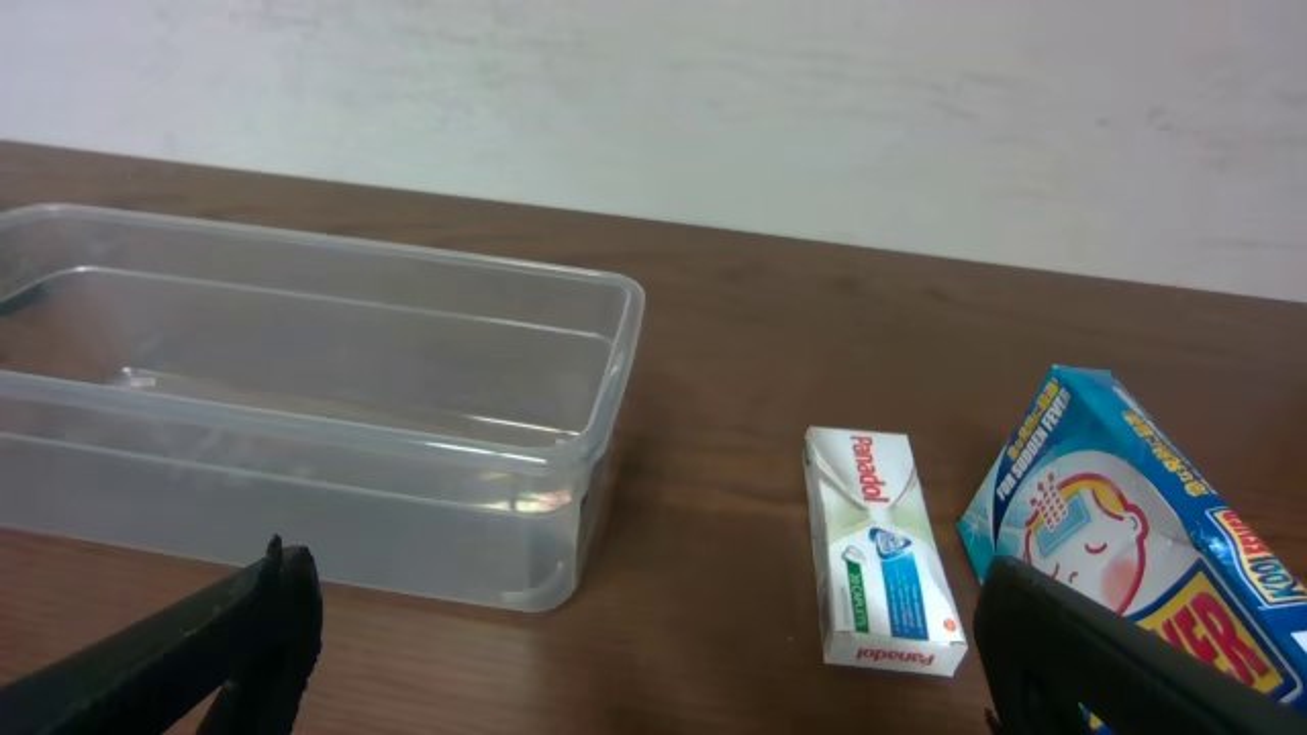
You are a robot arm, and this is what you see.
<question>Before I do anything, I need to know how wide the white box seen at (891, 623) is.
(A) 0.14 m
(B) 0.08 m
(C) 0.22 m
(D) 0.05 m</question>
<answer>D</answer>
<question>Guess how far the white box seen at (891, 623) is from the lens.
(A) 0.16 m
(B) 0.10 m
(C) 0.25 m
(D) 0.06 m</question>
<answer>C</answer>
